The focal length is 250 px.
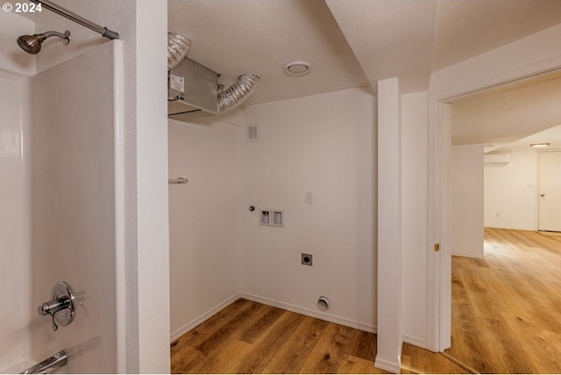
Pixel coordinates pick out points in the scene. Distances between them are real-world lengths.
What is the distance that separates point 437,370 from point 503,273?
2.78 m

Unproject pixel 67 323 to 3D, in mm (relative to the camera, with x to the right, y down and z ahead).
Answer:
(-875, 557, 1029)

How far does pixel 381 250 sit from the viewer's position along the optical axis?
1.84 metres

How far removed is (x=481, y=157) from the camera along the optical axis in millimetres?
4598

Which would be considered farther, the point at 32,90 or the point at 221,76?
the point at 221,76

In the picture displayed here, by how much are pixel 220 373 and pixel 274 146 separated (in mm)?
2015

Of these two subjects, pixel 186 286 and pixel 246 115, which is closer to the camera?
pixel 186 286

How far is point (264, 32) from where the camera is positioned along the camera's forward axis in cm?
145

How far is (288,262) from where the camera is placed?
2639mm

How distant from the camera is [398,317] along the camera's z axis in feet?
5.90

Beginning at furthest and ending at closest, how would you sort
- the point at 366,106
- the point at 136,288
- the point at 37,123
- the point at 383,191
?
the point at 366,106 > the point at 383,191 > the point at 37,123 > the point at 136,288

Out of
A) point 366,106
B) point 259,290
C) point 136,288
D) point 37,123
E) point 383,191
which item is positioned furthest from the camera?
point 259,290

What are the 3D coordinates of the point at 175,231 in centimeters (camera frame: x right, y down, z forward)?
(-90, 38, 216)

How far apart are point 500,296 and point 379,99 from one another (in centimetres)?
288

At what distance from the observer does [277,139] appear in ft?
8.79

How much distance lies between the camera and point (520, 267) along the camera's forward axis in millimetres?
3850

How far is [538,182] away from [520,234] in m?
1.43

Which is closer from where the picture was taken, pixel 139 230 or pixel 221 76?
pixel 139 230

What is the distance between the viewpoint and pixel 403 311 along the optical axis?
83.3 inches

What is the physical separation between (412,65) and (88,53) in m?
1.66

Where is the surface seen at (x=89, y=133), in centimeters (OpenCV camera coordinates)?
(-71, -20, 93)

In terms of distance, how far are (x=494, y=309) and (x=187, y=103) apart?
3571mm

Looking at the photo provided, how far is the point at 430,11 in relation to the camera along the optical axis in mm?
1030
